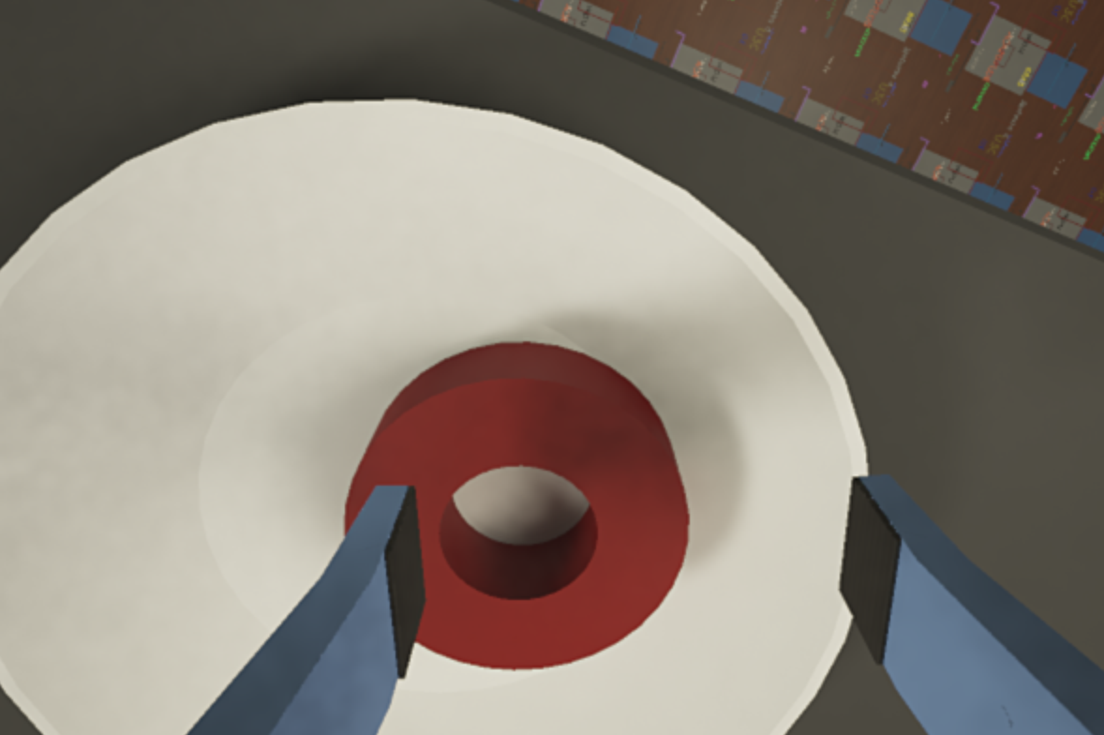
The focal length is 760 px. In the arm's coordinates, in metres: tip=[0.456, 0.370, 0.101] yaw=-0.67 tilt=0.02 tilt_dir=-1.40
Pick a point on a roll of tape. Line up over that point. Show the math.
Roll of tape: pixel (563, 435)
Where the gripper would land: (624, 474)
Gap right in the image: about -0.012 m
Gap up in the image: about 0.009 m
Image right, in the arm's axes = (cos(yaw), sin(yaw)) = (cos(-0.67), sin(-0.67)) = (0.784, -0.621)
Image up, in the arm's axes = (-sin(yaw), cos(yaw)) = (0.621, 0.784)
Move = gap right * image right + gap up * image up = -0.012 * (0.784, -0.621) + 0.009 * (0.621, 0.784) = (-0.004, 0.015) m
Goal = tip + move = (0.456, 0.370) + (-0.004, 0.015) = (0.452, 0.385) m
Length of the move = sqrt((-0.004)^2 + 0.015^2) = 0.016 m
Lined up before the move (within 0.02 m)? 0.016 < 0.02, so yes
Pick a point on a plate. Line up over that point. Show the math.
Plate: pixel (270, 381)
Where the gripper would land: (624, 474)
Gap right in the image: about -0.074 m
Gap up in the image: about 0.013 m
Image right, in the arm's axes = (cos(yaw), sin(yaw)) = (cos(-0.67), sin(-0.67)) = (0.784, -0.621)
Image up, in the arm's axes = (-sin(yaw), cos(yaw)) = (0.621, 0.784)
Move = gap right * image right + gap up * image up = -0.074 * (0.784, -0.621) + 0.013 * (0.621, 0.784) = (-0.050, 0.056) m
Goal = tip + move = (0.456, 0.370) + (-0.050, 0.056) = (0.406, 0.426) m
Length of the move = sqrt((-0.050)^2 + 0.056^2) = 0.075 m
Lined up before the move (within 0.02 m)? 0.075 >= 0.02, so no
